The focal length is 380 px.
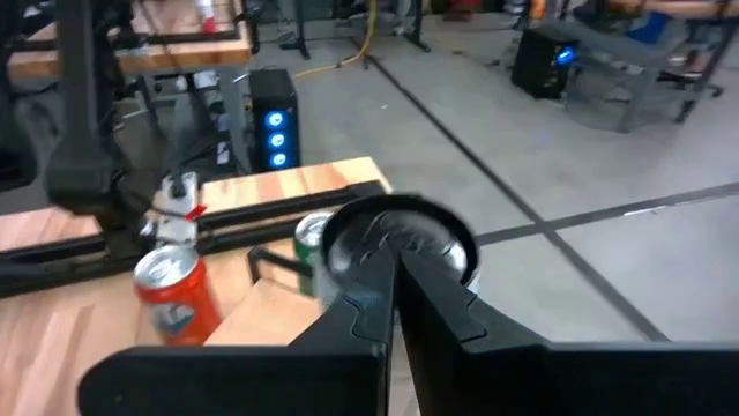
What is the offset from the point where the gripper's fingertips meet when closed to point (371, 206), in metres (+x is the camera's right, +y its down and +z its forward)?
(-0.009, -0.018, 0.024)

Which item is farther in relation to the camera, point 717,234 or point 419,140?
point 419,140

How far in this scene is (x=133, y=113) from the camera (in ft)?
7.947

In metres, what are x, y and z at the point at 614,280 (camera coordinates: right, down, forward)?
(1.057, 0.324, 1.592)

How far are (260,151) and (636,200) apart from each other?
206.0 centimetres

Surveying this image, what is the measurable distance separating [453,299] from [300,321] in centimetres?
22.9

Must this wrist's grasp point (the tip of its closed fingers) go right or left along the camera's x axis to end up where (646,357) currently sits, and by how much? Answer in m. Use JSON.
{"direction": "right", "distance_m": 0.016}

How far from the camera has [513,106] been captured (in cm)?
307.6

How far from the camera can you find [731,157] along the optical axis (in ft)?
7.956

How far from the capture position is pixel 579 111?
295.0 centimetres

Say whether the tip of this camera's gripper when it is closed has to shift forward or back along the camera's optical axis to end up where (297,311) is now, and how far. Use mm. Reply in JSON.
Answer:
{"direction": "forward", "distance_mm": 179}

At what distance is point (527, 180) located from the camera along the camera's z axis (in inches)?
86.61

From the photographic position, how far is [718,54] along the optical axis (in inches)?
104.69

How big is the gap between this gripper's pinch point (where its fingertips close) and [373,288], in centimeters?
3.1

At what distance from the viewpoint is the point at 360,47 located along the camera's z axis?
4400 mm

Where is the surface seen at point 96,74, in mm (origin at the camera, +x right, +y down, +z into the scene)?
(-304, -145, 417)

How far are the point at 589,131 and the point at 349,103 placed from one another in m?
1.839

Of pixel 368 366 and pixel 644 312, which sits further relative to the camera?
pixel 644 312

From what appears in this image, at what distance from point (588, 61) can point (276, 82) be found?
2.627 m

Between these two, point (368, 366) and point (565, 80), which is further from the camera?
point (565, 80)

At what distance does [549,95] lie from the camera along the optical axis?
3191 millimetres

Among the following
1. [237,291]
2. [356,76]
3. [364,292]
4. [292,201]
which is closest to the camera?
[364,292]

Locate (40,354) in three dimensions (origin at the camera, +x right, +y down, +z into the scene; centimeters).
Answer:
(-35.9, 16.5, 40.9)

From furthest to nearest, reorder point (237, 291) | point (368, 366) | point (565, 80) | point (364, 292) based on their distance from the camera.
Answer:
point (565, 80) → point (237, 291) → point (364, 292) → point (368, 366)

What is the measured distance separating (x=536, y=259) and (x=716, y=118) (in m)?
2.469

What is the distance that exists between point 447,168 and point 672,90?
2.019 metres

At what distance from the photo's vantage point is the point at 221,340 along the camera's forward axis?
0.878ft
